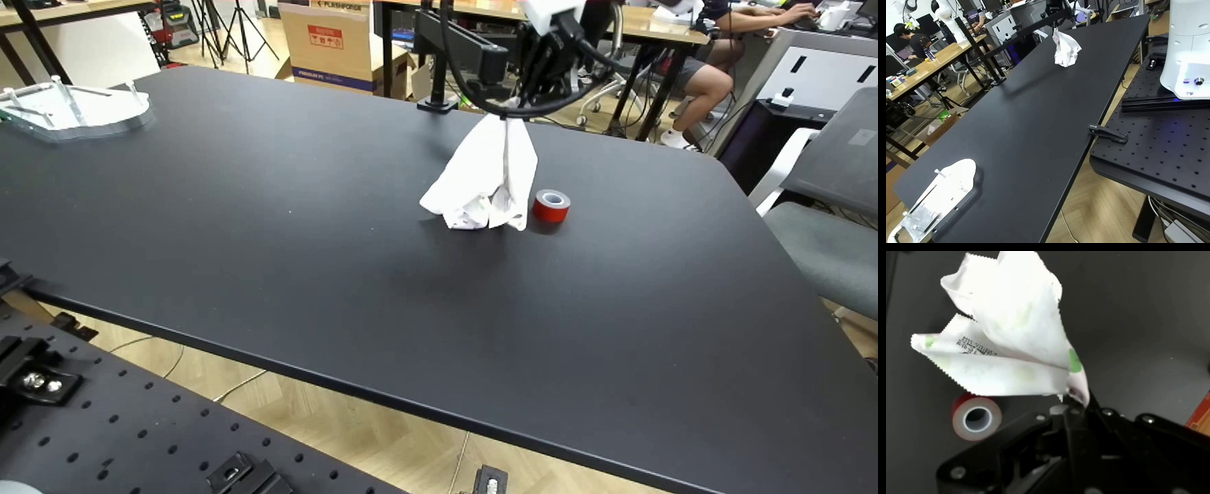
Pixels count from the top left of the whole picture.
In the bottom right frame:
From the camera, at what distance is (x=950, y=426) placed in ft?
0.929

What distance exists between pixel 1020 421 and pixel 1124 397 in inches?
11.66

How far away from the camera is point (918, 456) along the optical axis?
278 millimetres

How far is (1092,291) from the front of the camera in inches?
12.11

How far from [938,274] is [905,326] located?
6.0 cm

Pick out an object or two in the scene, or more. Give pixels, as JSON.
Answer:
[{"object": "cloth", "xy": [1018, 329]}]

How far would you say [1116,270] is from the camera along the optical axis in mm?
313

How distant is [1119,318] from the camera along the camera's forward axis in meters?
0.337

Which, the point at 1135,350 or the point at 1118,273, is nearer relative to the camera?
the point at 1118,273

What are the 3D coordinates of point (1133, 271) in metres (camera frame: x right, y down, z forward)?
(0.108, -0.129, 0.323)

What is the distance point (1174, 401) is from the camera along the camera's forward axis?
1.429 feet

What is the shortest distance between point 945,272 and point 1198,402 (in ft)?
1.516

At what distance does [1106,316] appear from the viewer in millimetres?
327

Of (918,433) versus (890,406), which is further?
(918,433)

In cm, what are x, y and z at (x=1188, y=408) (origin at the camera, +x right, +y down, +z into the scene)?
(25.0, 6.4, 45.8)

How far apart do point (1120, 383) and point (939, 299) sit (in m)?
0.268

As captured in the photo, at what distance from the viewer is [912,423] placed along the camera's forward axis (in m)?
0.264

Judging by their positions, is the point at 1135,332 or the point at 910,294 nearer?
the point at 910,294
